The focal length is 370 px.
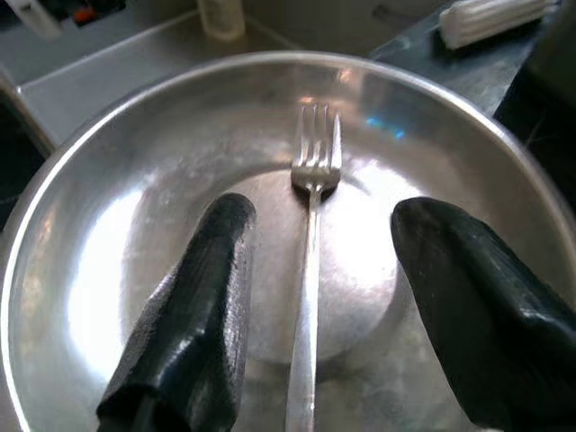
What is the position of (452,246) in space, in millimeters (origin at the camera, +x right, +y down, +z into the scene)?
(32, 7, 70)

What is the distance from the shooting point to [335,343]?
124mm

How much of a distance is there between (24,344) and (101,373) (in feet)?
0.08

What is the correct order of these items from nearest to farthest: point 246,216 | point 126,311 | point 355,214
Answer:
point 246,216 → point 126,311 → point 355,214

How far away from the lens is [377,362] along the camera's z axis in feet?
0.39

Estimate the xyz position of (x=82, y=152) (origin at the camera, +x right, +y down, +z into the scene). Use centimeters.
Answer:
(-7.9, -2.2, 13.6)

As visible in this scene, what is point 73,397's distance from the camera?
10.3 centimetres

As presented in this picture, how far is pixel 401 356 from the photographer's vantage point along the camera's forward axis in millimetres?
119

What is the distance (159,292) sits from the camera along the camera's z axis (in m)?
0.06

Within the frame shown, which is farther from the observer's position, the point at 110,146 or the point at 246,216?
the point at 110,146

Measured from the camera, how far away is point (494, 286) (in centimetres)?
6.1

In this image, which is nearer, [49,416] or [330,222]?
[49,416]

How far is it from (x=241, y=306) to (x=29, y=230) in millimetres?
90

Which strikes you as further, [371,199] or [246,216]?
[371,199]

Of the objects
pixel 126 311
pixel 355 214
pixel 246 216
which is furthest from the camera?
pixel 355 214

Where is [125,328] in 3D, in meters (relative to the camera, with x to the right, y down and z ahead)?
(-0.059, 0.042, 0.127)

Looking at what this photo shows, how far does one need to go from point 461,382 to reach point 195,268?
56mm

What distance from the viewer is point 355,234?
0.15 meters

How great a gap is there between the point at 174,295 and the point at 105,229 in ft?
0.31

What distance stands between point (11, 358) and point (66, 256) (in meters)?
0.04

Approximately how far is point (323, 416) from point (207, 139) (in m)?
0.12

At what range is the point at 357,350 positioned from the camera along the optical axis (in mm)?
122

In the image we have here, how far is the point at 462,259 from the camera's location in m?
0.07
